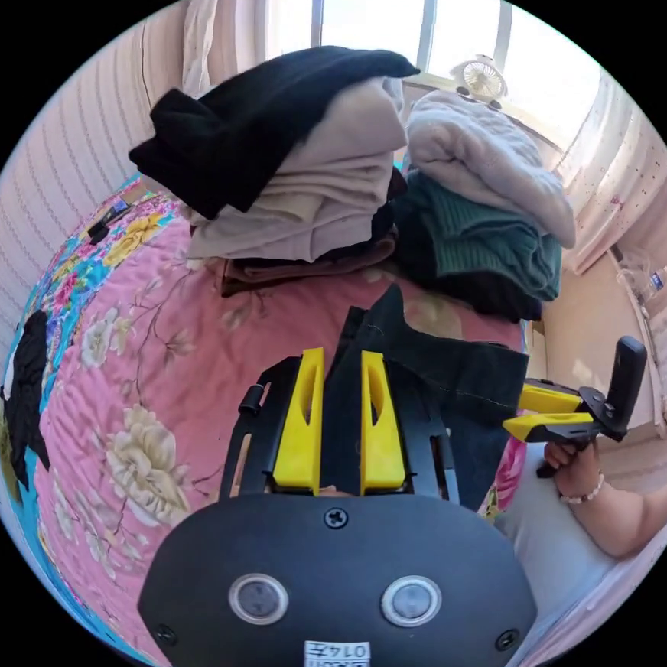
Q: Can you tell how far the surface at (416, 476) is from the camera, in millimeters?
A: 57
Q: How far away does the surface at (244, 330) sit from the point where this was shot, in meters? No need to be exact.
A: 0.33
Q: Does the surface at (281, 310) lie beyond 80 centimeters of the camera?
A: no
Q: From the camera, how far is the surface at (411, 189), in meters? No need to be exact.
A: 0.29
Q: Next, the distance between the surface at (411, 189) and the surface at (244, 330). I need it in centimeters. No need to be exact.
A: 35
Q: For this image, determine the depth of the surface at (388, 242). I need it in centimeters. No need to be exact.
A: 33
